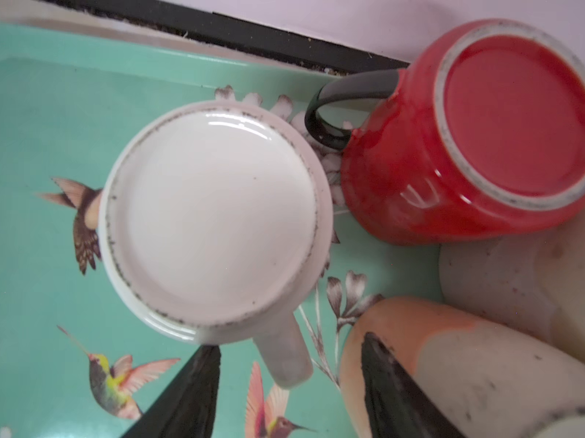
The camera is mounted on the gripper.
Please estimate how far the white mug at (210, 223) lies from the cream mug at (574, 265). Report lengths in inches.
5.3

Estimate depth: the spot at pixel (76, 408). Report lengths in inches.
5.8

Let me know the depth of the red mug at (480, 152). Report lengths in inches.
3.5

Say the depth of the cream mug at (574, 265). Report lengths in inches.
3.7

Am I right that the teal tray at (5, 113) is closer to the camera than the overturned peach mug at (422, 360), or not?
No.

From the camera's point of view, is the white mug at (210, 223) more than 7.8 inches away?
No.

